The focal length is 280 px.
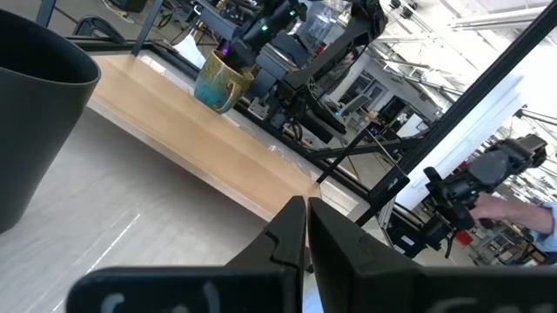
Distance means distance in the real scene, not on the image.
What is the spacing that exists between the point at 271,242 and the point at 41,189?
0.860 ft

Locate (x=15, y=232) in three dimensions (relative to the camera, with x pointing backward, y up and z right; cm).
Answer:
(-20.1, -5.3, -19.1)

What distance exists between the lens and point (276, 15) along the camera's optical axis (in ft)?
1.73

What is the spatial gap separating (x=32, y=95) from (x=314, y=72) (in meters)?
0.63

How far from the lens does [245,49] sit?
0.54 metres

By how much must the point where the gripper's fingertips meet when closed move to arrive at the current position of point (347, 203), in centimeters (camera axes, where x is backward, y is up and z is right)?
(-54.1, -8.2, 14.4)

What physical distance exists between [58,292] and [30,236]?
49 mm

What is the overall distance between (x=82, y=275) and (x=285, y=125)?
637mm

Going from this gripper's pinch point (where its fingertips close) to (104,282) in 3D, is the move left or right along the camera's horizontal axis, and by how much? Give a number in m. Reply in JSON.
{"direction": "left", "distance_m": 0.032}

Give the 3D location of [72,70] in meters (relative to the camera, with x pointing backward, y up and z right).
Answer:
(-0.195, 0.062, -0.146)

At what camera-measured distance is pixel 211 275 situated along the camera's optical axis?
1.34 inches

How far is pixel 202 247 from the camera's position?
11.60 inches

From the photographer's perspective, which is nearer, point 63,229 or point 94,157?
point 63,229

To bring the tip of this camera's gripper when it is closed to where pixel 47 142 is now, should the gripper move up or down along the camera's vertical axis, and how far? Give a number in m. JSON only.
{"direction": "up", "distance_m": 0.030}

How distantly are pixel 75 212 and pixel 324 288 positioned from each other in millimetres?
247

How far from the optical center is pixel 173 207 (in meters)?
0.31

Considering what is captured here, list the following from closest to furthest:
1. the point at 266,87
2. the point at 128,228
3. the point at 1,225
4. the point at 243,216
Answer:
the point at 1,225 → the point at 128,228 → the point at 243,216 → the point at 266,87

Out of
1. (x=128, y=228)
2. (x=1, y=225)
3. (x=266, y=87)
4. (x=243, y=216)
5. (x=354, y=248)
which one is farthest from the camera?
(x=266, y=87)

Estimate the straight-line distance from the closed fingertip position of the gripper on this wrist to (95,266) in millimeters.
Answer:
198

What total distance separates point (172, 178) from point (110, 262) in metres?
0.14

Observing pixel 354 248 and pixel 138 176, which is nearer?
pixel 354 248

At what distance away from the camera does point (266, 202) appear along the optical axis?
1.189 ft

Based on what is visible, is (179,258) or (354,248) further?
(179,258)

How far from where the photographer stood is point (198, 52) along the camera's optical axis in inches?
29.27

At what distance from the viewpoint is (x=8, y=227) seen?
20.0 centimetres

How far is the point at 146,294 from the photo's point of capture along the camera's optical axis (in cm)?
3.5

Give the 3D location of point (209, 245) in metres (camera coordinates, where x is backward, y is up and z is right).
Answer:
(-0.302, -0.093, -0.077)
